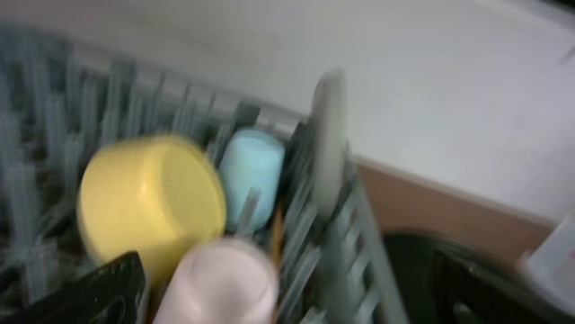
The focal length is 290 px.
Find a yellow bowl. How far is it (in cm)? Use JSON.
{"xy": [153, 201], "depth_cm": 18.8}
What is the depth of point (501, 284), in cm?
6.8
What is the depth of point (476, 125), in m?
0.615
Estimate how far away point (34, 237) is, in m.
0.228
